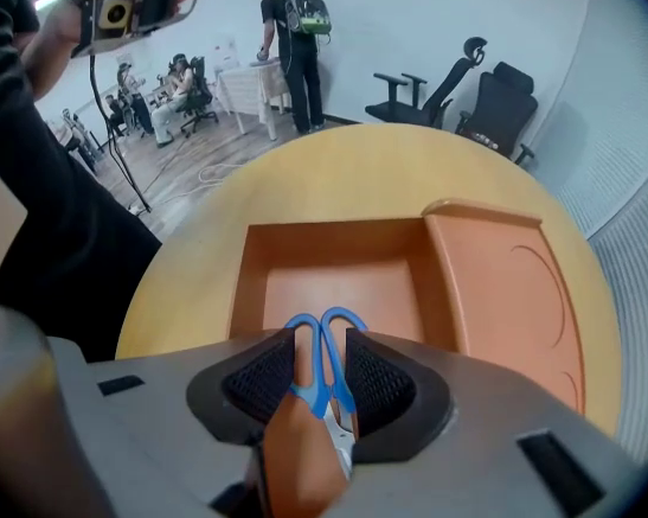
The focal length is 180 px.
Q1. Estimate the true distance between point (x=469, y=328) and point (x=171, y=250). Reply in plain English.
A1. Point (x=171, y=250) lies at a distance from point (x=469, y=328) of about 28.5 centimeters.

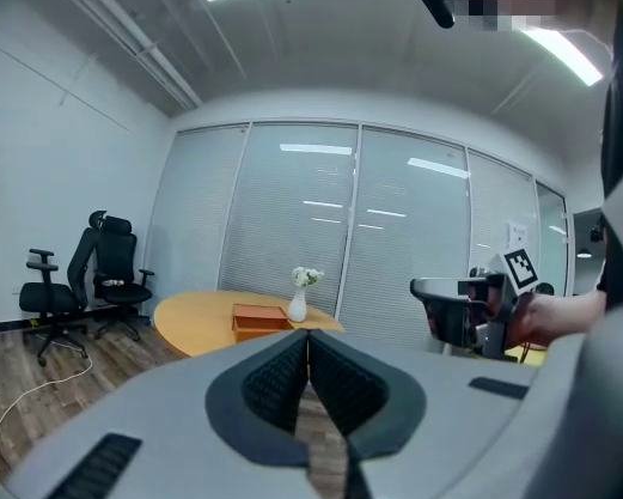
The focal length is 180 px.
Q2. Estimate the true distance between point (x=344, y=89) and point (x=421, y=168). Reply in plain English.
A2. Point (x=421, y=168) lies at a distance from point (x=344, y=89) of about 115.4 centimeters.

